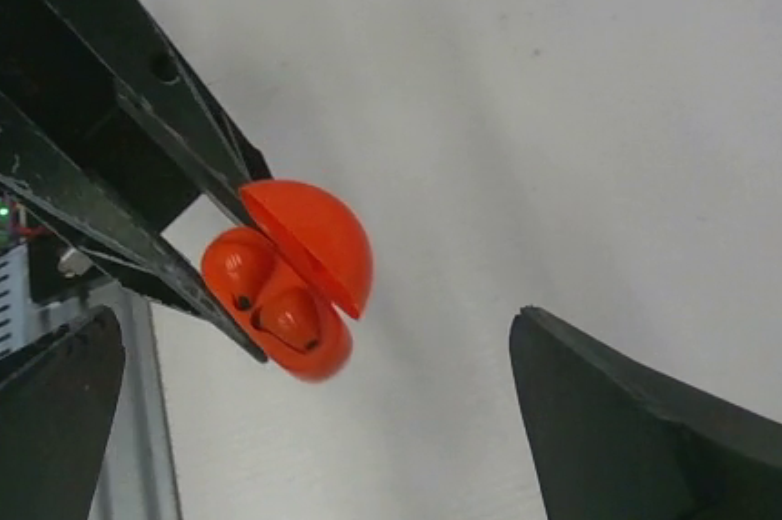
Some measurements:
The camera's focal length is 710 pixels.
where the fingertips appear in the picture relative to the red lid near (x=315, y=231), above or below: below
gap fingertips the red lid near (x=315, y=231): 1.2 in
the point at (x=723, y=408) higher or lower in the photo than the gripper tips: lower
